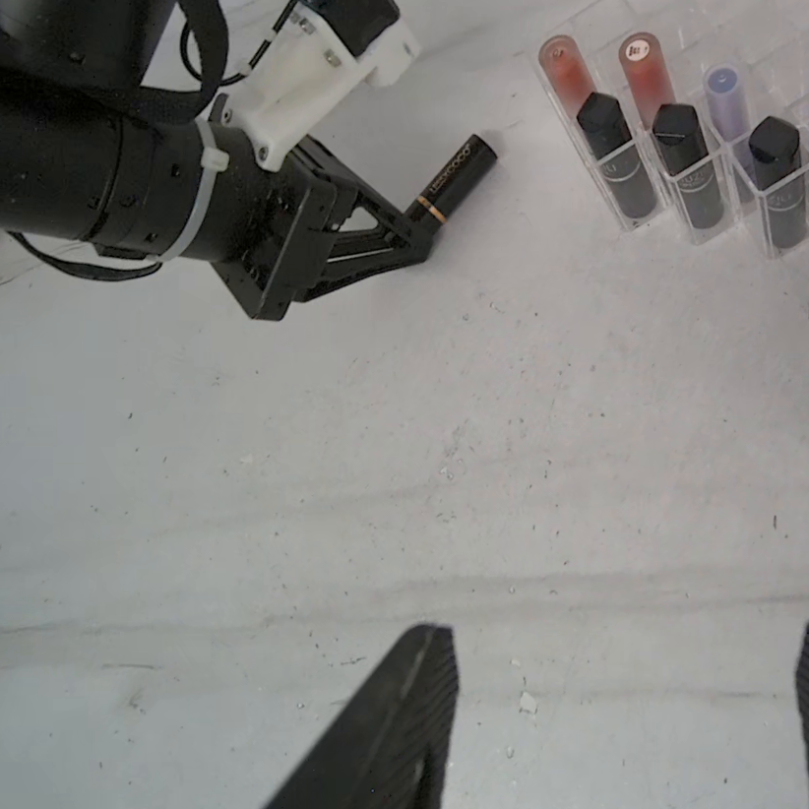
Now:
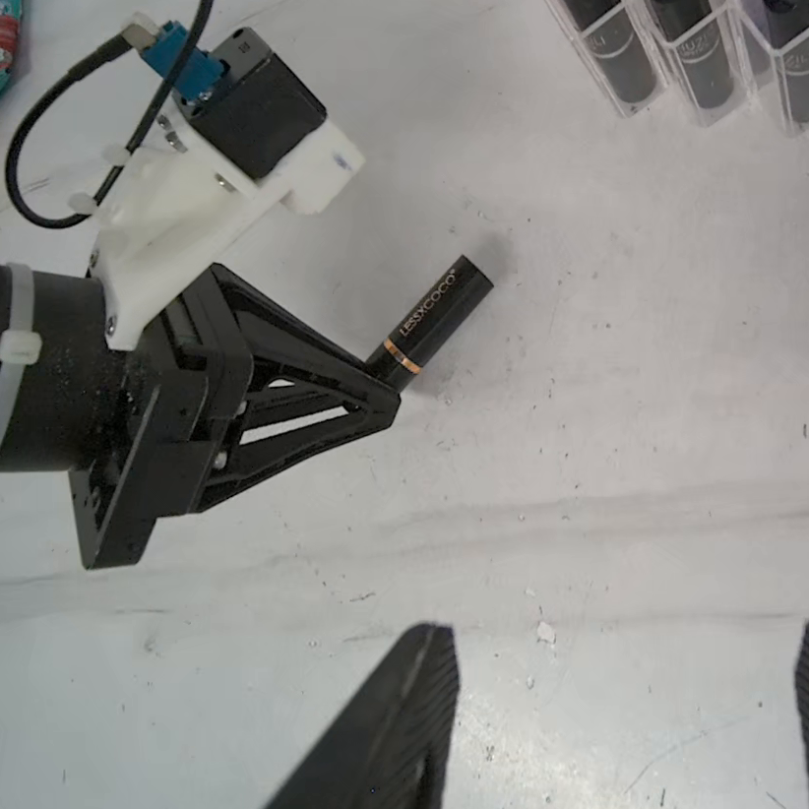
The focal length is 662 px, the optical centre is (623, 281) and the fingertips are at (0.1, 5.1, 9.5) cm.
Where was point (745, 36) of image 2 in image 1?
[735, 176]
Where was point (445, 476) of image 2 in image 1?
[442, 547]
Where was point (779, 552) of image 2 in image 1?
[748, 634]
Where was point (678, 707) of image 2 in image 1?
[649, 781]
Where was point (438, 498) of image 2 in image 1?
[434, 568]
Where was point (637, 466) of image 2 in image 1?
[622, 547]
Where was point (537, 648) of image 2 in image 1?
[519, 717]
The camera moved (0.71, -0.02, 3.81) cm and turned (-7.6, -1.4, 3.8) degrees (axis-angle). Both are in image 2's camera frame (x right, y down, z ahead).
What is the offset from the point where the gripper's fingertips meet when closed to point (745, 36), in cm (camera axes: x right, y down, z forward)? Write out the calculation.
Match in image 1: (735, 176)
Lens distortion: small, but non-square pixels can throw off triangulation
Estimated depth ≈ 28.1 cm
Right of the camera ≈ 5.2 cm
Down from the camera ≈ -9.7 cm
Offset = (right, down, depth) − fingertips = (5.2, -9.7, 28.1) − (0.1, 5.1, 9.5) = (5.1, -14.8, 18.6) cm
Between the fingers? no
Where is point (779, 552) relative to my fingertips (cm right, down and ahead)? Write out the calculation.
Match in image 1: (748, 634)
Lens distortion: small, but non-square pixels can throw off triangulation
Estimated depth ≈ 25.0 cm
Right of the camera ≈ 5.9 cm
Down from the camera ≈ 9.6 cm
Offset = (right, down, depth) − fingertips = (5.9, 9.6, 25.0) − (0.1, 5.1, 9.5) = (5.8, 4.5, 15.5) cm
Between the fingers? no
